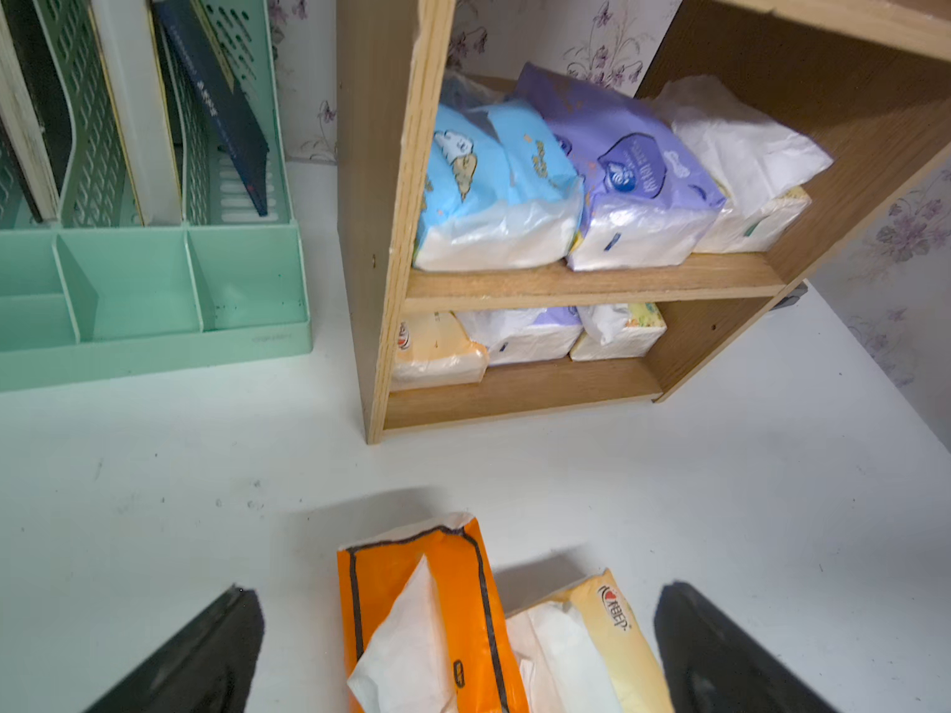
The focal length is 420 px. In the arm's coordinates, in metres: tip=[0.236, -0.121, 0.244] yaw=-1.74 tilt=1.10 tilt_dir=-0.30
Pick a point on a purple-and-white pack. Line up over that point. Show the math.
Purple-and-white pack: pixel (524, 333)
Going straight down, the gripper lands at: (390, 650)
Offset right in the image ≈ 0.098 m
Offset up in the image ≈ 0.224 m
Image right, in the arm's axes = (cos(yaw), sin(yaw)) = (cos(-1.74), sin(-1.74)) = (-0.168, -0.986)
Image up, in the arm's axes = (-sin(yaw), cos(yaw)) = (0.986, -0.168)
Move = offset right × image right + offset up × image up = 0.098 × (-0.168, -0.986) + 0.224 × (0.986, -0.168) = (0.204, -0.134) m
Goal = tip + move = (0.236, -0.121) + (0.204, -0.134) = (0.440, -0.255) m
Distance to move = √(0.204² + (-0.134)²) = 0.244 m
Lined up before moving (within 0.02 m)? 0.244 ≥ 0.02, so no
